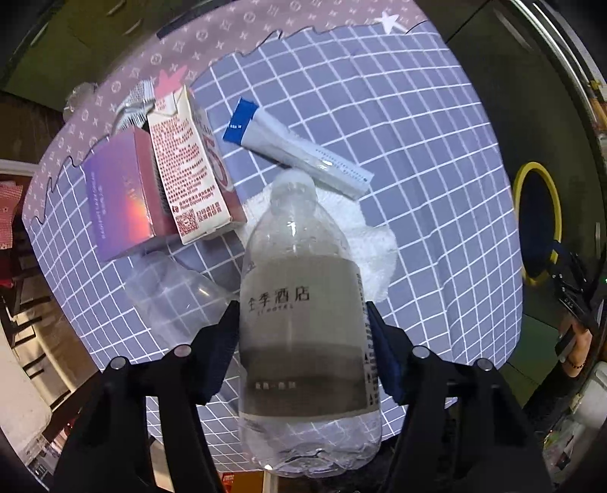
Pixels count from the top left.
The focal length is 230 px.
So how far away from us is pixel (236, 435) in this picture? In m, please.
0.221 m
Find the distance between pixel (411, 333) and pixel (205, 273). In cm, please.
20.9 cm
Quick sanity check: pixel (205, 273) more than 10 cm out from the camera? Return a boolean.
true
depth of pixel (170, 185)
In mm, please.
131 mm
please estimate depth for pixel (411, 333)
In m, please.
0.209 m
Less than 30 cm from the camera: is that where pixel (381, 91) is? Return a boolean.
true
